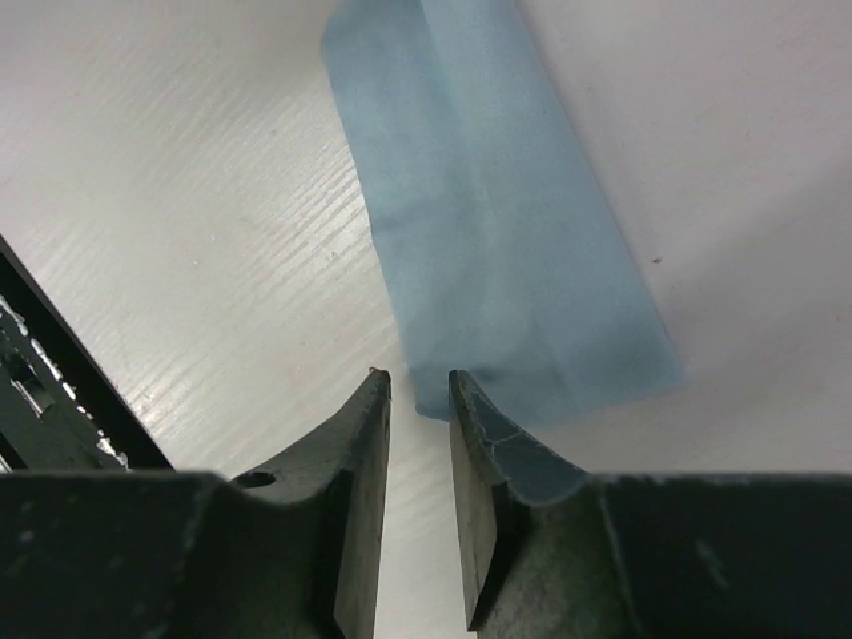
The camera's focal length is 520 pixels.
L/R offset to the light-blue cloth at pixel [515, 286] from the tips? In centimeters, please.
2.8 cm right.
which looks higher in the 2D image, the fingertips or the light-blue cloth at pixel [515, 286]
In the 2D image, the light-blue cloth at pixel [515, 286] appears higher than the fingertips.
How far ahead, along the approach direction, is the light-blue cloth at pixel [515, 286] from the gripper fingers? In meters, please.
Around 0.021 m to go.
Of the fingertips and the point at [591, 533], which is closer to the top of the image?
The fingertips are nearer the top of the image than the point at [591, 533].
